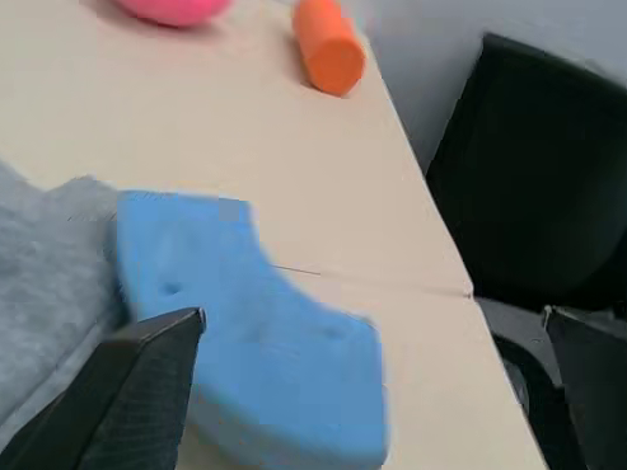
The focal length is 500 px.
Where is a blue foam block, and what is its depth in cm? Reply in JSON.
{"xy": [288, 371], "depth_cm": 16.0}
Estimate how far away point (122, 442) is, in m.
0.07
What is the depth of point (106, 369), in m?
0.07
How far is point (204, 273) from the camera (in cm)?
17.4
